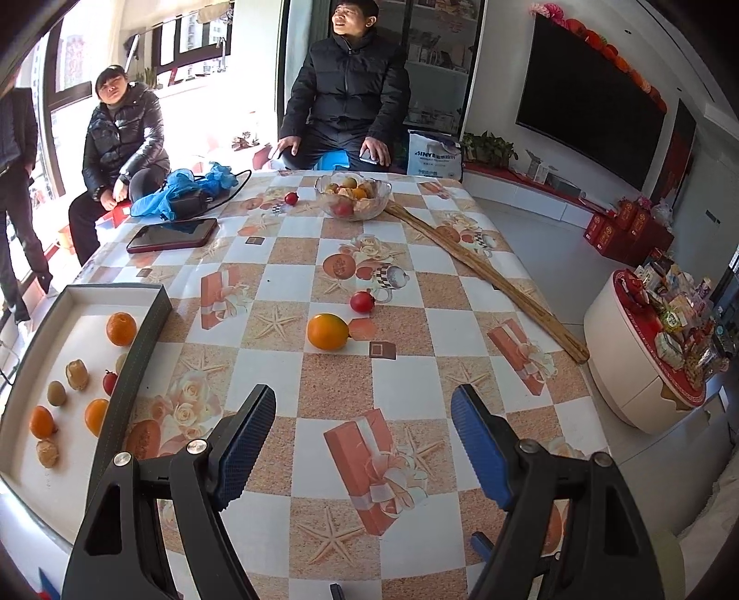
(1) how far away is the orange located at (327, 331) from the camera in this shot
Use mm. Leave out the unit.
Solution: 245
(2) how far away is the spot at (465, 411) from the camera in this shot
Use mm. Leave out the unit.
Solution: 98
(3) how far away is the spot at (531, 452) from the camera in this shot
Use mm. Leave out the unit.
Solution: 65
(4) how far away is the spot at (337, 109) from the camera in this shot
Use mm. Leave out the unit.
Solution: 973
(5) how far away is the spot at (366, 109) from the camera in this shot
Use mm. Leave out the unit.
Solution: 971
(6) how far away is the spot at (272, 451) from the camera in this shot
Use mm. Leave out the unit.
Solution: 193
